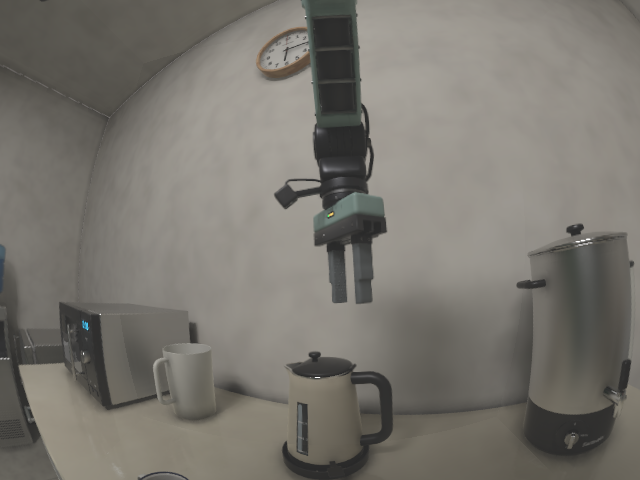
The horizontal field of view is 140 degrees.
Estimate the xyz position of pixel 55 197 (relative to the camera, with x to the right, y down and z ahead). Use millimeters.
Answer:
(-2187, -351, 1341)

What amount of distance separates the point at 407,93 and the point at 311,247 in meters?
0.581

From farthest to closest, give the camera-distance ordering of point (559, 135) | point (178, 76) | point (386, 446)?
point (178, 76)
point (559, 135)
point (386, 446)

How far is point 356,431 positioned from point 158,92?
6.855ft

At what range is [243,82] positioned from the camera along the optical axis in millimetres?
1013

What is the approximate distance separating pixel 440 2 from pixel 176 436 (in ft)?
5.766

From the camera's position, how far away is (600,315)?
0.741 ft

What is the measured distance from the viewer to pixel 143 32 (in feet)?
3.527

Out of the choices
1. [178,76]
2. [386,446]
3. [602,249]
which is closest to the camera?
[602,249]

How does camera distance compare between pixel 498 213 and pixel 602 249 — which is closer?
pixel 602 249

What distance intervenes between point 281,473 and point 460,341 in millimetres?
513

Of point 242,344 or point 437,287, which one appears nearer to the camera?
point 437,287

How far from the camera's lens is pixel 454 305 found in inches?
23.03

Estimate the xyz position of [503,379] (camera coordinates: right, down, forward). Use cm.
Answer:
(48.0, 36.5, 49.5)

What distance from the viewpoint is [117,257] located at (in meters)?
1.217

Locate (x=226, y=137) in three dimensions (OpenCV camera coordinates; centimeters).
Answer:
(-38.8, -42.5, 97.8)

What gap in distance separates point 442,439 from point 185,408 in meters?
0.637

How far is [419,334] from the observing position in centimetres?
60.6

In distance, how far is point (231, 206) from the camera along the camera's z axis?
35.42 inches

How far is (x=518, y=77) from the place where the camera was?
572 millimetres

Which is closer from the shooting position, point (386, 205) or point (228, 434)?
point (228, 434)

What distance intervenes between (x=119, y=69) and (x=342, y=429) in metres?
2.514

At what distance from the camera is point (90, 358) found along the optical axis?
0.481m
